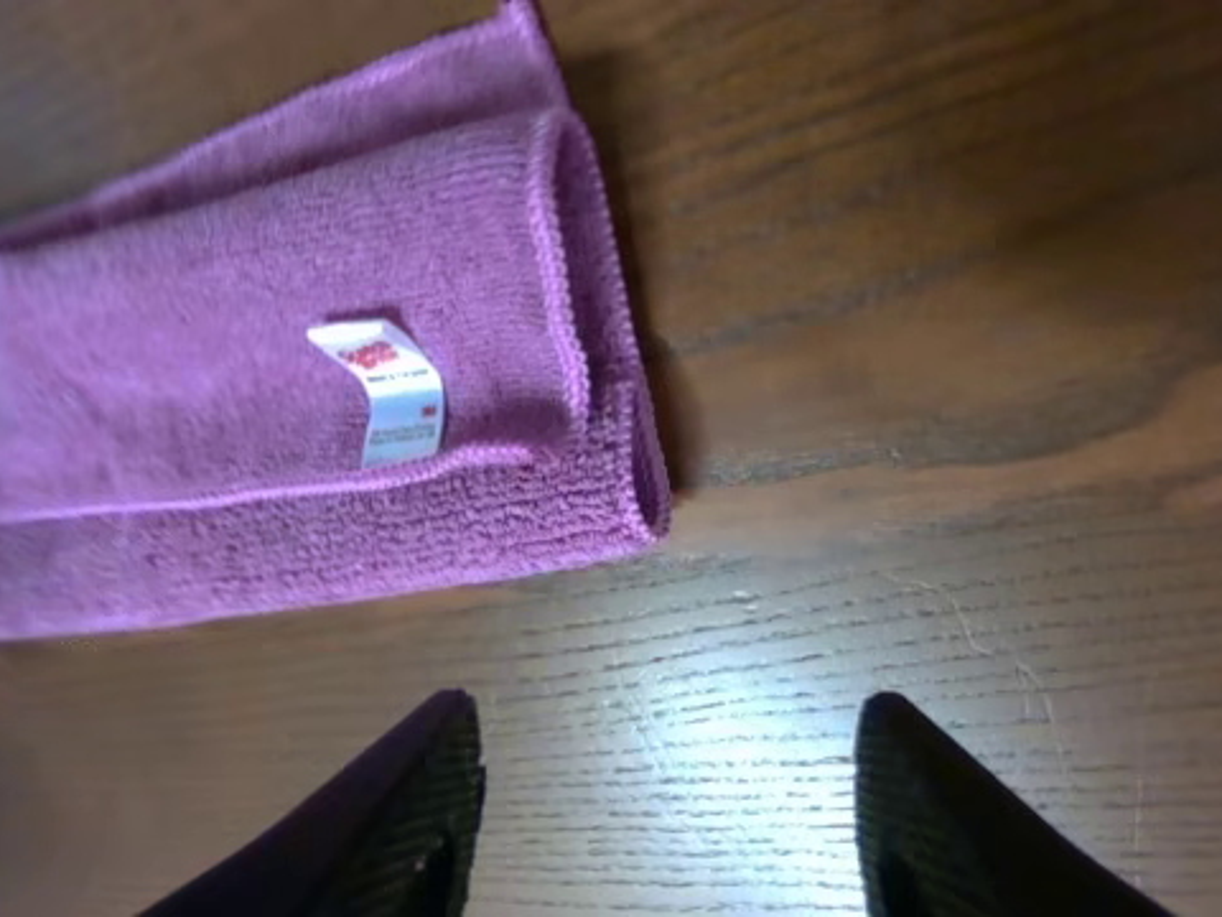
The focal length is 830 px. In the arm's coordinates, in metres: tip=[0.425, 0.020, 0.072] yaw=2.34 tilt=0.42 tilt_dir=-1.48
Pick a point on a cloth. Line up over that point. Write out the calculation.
Cloth: at (105, 403)
Spot straight below the gripper: (796, 559)
Gap right in the image ≈ -0.178 m
Gap up in the image ≈ 0.028 m
Image right, in the arm's axes = (cos(yaw), sin(yaw)) = (cos(2.34), sin(2.34)) = (-0.696, 0.718)
Image up, in the arm's axes = (-sin(yaw), cos(yaw)) = (-0.718, -0.696)
Move = gap right × image right + gap up × image up = -0.178 × (-0.696, 0.718) + 0.028 × (-0.718, -0.696) = (0.104, -0.147) m
New position = tip + move = (0.425, 0.020) + (0.104, -0.147) = (0.529, -0.127) m
Distance to move = √(0.104² + (-0.147)²) = 0.180 m
Lined up before moving (within 0.02 m)? 0.180 ≥ 0.02, so no
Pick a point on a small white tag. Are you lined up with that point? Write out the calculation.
Small white tag: at (372, 347)
Spot straight below the gripper: (796, 559)
Gap right in the image ≈ -0.091 m
Gap up in the image ≈ 0.043 m
Image right, in the arm's axes = (cos(yaw), sin(yaw)) = (cos(2.34), sin(2.34)) = (-0.696, 0.718)
Image up, in the arm's axes = (-sin(yaw), cos(yaw)) = (-0.718, -0.696)
Move = gap right × image right + gap up × image up = -0.091 × (-0.696, 0.718) + 0.043 × (-0.718, -0.696) = (0.032, -0.095) m
New position = tip + move = (0.425, 0.020) + (0.032, -0.095) = (0.457, -0.075) m
Distance to move = √(0.032² + (-0.095)²) = 0.100 m
Lined up (within 0.02 m)? 0.100 ≥ 0.02, so no
